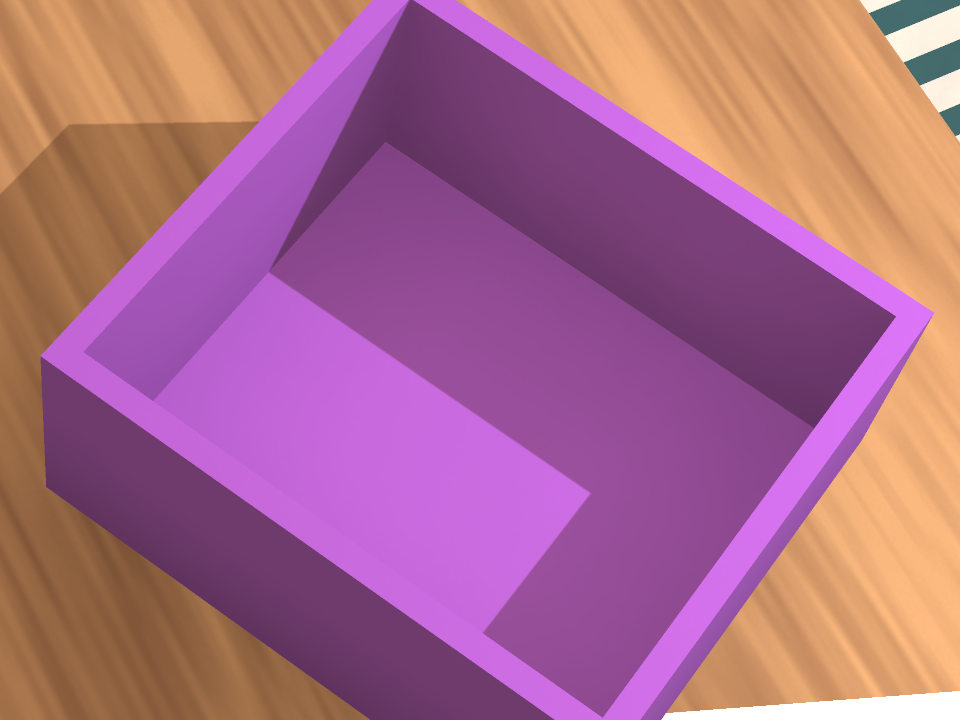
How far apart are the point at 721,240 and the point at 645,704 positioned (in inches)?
4.39

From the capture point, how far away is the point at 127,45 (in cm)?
61.7

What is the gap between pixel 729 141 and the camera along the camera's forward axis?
62.5 centimetres

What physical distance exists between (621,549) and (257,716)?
0.282 ft

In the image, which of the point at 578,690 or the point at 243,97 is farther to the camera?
the point at 243,97

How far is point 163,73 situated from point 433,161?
6.7cm

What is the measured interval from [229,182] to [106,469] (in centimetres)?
6.3

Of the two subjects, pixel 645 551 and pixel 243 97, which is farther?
pixel 243 97

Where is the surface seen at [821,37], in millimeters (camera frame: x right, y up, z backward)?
(83, 78, -643)

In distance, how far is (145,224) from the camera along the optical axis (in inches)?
23.42

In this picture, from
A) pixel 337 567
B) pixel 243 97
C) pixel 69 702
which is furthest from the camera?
pixel 243 97

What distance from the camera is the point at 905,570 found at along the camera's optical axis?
1.896ft

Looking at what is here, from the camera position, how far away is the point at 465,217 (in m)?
0.602

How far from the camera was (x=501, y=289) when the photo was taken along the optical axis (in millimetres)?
595

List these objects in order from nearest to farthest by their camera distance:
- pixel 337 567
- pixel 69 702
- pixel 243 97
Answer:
pixel 337 567 → pixel 69 702 → pixel 243 97

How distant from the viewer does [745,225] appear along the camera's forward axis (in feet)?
1.793

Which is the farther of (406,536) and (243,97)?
(243,97)

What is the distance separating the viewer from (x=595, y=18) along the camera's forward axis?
0.637 meters

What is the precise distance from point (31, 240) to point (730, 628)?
176 millimetres

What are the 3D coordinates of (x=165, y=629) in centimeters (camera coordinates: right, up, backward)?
(-6.5, -5.6, -55.0)

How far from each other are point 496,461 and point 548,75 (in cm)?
8.4

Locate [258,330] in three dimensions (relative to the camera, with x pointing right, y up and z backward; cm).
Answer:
(-4.9, 0.6, -58.2)

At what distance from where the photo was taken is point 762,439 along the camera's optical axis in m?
0.585
